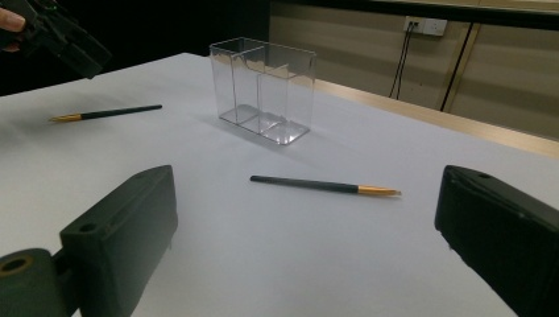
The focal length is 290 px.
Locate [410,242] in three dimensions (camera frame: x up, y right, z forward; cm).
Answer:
(-7.0, 10.8, 23.5)

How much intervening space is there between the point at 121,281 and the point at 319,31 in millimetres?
1717

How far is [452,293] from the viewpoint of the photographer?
0.198 metres

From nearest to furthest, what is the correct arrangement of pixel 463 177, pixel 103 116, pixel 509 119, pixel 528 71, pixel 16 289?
pixel 16 289
pixel 463 177
pixel 103 116
pixel 528 71
pixel 509 119

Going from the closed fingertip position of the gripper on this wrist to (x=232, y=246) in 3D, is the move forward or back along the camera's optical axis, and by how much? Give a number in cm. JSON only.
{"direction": "forward", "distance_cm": 11.9}

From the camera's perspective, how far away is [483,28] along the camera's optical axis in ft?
3.860

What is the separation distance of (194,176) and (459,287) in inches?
9.94

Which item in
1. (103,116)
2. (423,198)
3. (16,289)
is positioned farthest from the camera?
(103,116)

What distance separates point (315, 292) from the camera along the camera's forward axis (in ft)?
0.654

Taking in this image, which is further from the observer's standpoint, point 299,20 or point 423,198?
point 299,20

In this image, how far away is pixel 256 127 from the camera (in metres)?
0.369

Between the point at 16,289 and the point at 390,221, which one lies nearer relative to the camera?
the point at 16,289

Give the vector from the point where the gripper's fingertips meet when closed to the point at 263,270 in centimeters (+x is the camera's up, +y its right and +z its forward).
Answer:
(-7.7, -2.1, 10.1)

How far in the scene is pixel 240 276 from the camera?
0.210m

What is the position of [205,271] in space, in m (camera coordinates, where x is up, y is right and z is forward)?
(-0.085, -0.055, 0.213)

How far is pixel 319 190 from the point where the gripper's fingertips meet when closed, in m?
0.180

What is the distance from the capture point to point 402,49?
1378 millimetres

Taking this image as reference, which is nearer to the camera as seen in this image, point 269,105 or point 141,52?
point 269,105

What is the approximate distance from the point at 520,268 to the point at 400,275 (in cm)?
16.2

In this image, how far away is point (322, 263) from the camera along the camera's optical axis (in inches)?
8.60

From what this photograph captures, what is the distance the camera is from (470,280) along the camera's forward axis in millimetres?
206

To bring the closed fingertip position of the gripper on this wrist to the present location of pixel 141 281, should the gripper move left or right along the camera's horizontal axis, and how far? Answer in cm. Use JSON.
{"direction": "left", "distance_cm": 4.2}

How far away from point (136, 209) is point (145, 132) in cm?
34.8

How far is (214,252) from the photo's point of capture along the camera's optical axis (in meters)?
0.226

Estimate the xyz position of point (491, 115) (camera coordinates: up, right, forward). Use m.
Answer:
(0.193, 0.970, 1.300)

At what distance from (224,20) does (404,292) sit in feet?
4.210

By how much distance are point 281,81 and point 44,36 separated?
27.4 centimetres
